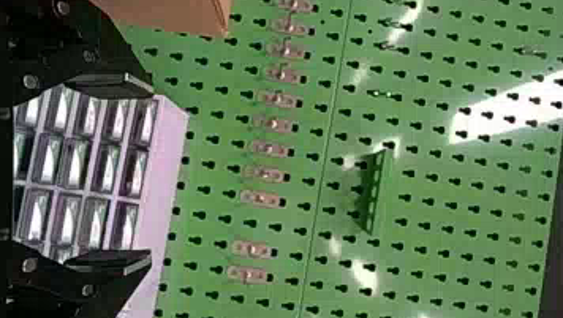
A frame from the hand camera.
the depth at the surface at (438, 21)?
69.6 centimetres.
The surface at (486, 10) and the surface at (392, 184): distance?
41.7 centimetres.
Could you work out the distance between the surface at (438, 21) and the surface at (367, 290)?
56.9 centimetres.
